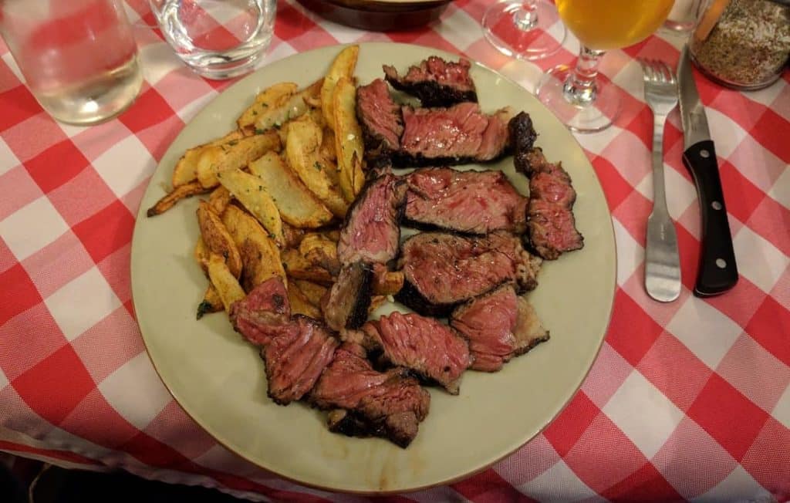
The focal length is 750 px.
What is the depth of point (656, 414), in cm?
47.5
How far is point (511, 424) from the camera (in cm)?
43.8
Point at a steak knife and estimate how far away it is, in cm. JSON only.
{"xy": [706, 190], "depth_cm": 55.2}
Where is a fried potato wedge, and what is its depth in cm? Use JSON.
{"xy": [349, 140], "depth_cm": 51.8}
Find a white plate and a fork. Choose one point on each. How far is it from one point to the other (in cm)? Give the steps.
White plate: at (301, 430), depth ≈ 43.5 cm
Fork: at (660, 215), depth ≈ 54.4 cm
Difference across the image ≈ 28.0 cm
Depth difference = 54.4 - 43.5 = 10.9 cm
Straight-line distance = sqrt(difference across the image^2 + depth difference^2) = sqrt(28.0^2 + 10.9^2) = 30.0 cm
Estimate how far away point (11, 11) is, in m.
0.51
